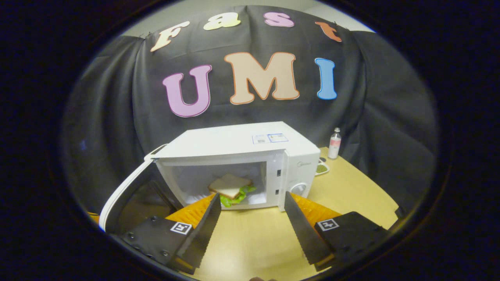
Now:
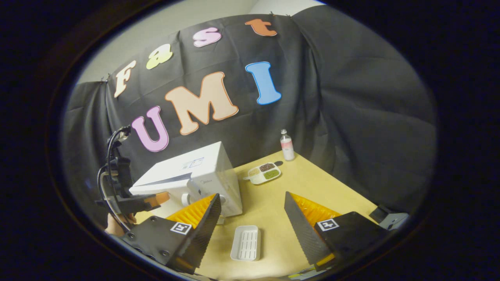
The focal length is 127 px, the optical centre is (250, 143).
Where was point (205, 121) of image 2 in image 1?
[263, 96]
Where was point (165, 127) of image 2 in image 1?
[209, 90]
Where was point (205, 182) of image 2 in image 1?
[303, 164]
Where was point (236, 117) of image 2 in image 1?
[293, 102]
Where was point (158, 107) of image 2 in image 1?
[209, 66]
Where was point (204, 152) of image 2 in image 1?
[272, 128]
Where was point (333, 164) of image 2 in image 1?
hidden
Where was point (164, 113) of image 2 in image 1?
[214, 75]
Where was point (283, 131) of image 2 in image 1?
[337, 129]
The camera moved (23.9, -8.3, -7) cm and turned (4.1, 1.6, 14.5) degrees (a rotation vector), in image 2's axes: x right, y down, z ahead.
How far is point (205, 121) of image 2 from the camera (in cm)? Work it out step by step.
In image 1: (263, 96)
Lens distortion: too large to triangulate
Depth ≈ 67.8 cm
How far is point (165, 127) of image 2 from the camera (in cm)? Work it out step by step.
In image 1: (209, 90)
Lens distortion: too large to triangulate
Depth ≈ 63.4 cm
